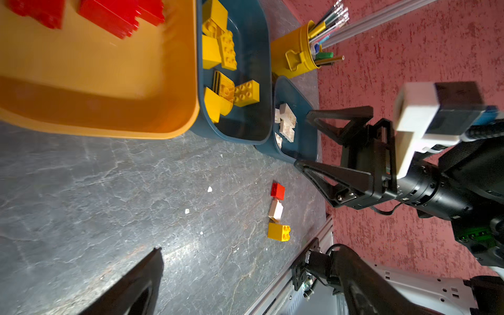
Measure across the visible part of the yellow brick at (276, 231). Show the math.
Real span ≈ 4.8 cm
Endpoints: (268, 230), (289, 234)
Apparent span = √((289 − 268)² + (234 − 230)²) = 21 px
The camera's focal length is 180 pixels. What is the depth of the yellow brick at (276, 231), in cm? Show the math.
Depth = focal length × real span / apparent span = 180 × 4.8 / 21 = 41.1 cm
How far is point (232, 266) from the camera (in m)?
0.324
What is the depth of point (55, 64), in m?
0.162
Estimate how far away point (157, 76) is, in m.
0.231
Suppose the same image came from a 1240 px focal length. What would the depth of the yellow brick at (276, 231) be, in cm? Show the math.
Depth = focal length × real span / apparent span = 1240 × 4.8 / 21 = 283.4 cm
